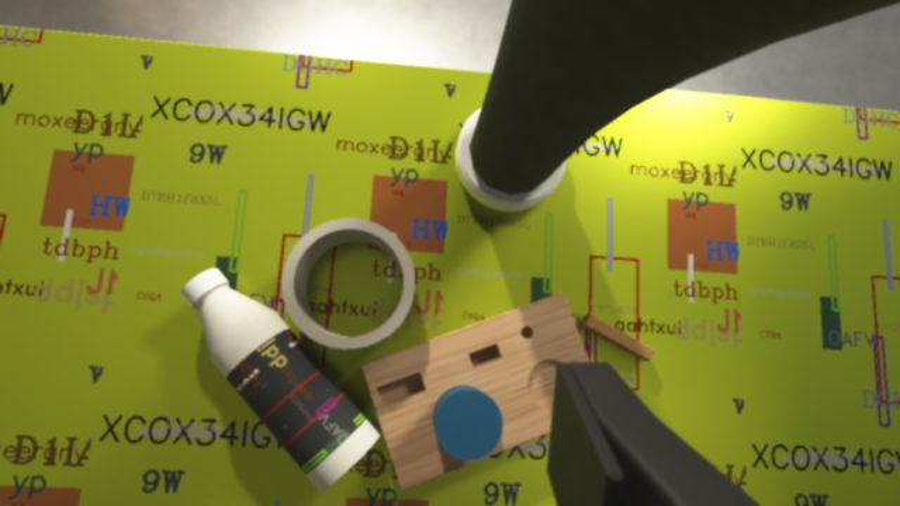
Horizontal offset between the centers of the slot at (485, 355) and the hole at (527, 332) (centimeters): 4 cm
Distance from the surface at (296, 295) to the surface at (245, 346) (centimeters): 5 cm
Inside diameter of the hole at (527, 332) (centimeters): 1 cm
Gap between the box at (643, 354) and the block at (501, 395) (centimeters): 1 cm
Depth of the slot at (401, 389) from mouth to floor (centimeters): 1 cm
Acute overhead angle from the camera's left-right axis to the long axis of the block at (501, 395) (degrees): 20 degrees
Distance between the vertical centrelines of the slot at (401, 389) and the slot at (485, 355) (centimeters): 7 cm
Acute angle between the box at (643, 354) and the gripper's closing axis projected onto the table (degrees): 28 degrees
